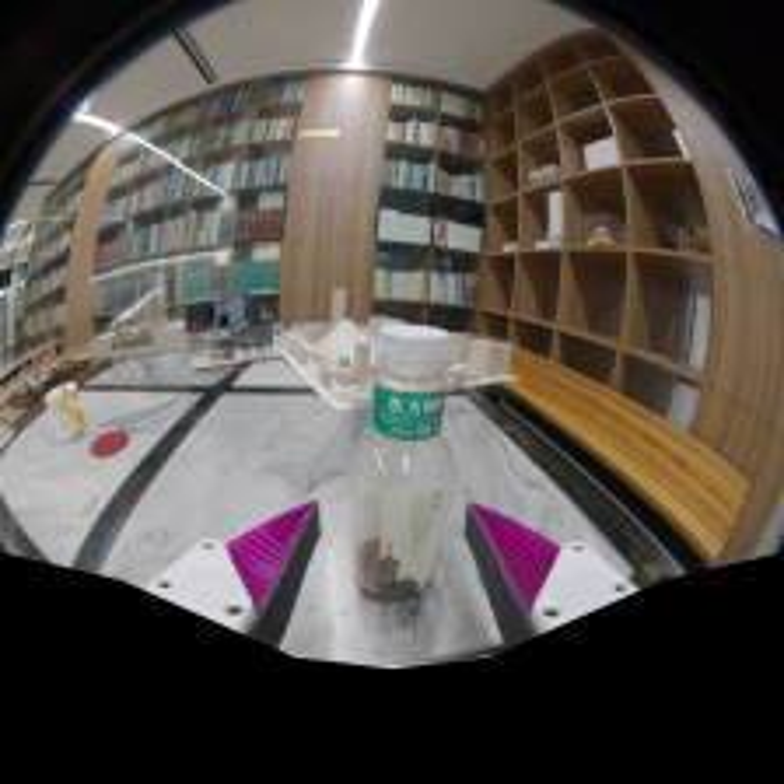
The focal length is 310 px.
Q: Using the dark strip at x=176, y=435 as the anchor, say whether the small bottle is right or left of it in the image.
1: right
2: left
A: 1
Q: To get the small bottle over to the dark strip, would it have to move closer to the camera or farther from the camera?
1: farther
2: closer
A: 1
Q: Is the width of the small bottle under 3 centimetres?
1: Yes
2: No
A: 2
